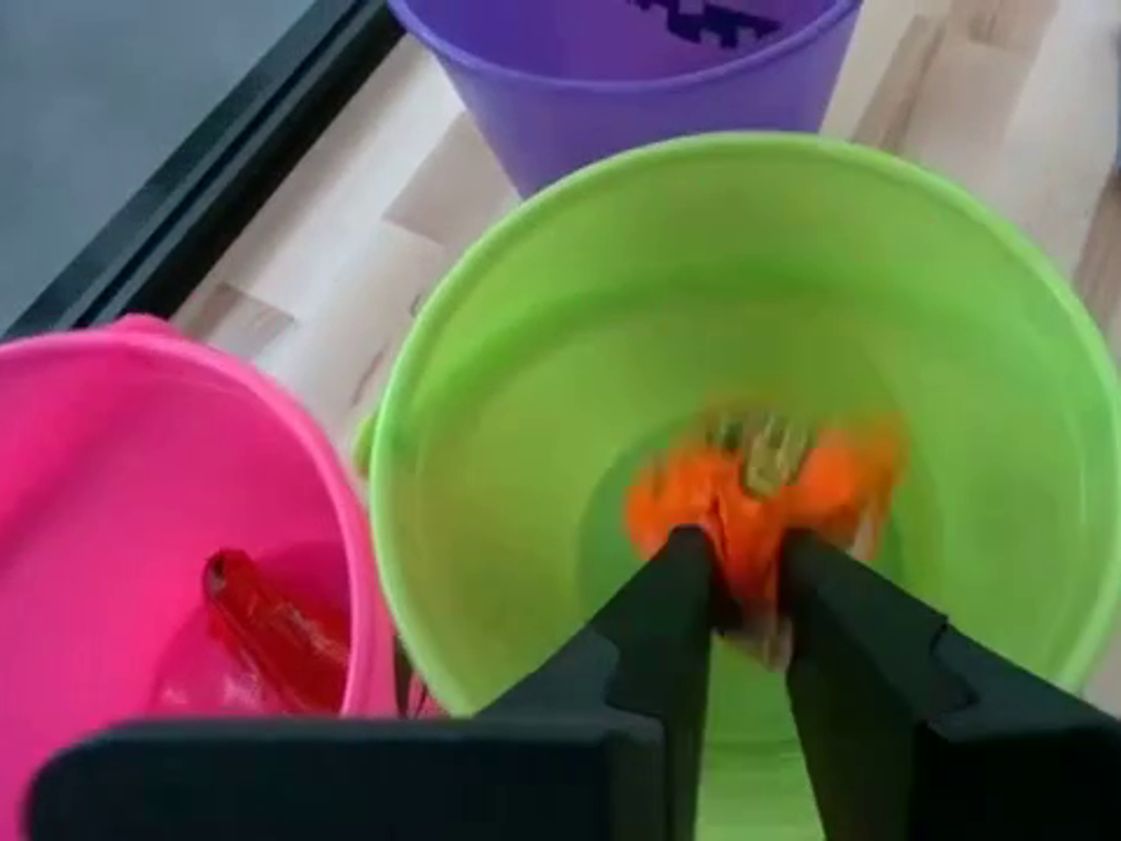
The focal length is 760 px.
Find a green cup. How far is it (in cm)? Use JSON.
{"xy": [505, 372], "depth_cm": 18.5}
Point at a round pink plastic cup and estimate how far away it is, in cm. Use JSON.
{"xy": [61, 468], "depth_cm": 19.2}
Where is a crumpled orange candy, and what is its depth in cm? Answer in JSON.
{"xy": [755, 496], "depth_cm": 11.8}
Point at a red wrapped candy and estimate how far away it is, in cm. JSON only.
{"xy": [272, 620], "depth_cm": 23.0}
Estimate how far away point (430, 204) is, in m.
0.317
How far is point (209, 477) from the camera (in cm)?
20.9
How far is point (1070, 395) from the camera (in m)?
0.155
